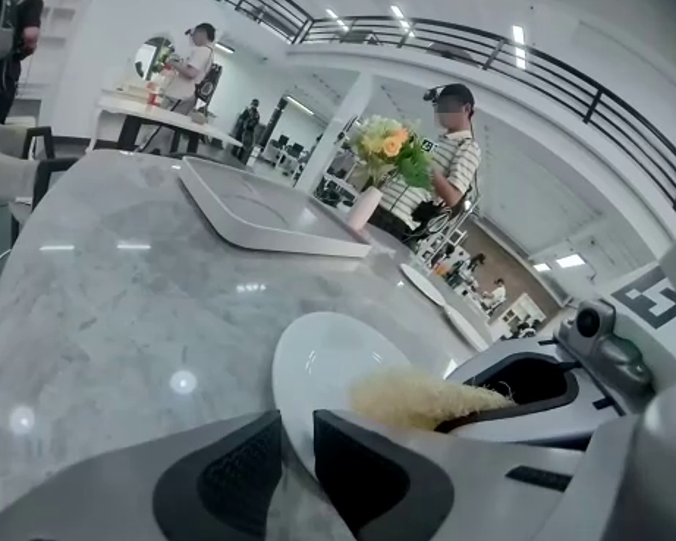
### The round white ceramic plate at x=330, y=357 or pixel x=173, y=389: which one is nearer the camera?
pixel x=173, y=389

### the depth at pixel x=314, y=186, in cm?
338.0

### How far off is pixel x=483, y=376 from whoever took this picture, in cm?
12.1

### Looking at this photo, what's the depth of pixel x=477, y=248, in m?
5.488

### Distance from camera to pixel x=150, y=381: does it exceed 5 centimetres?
yes

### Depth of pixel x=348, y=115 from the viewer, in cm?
300.4

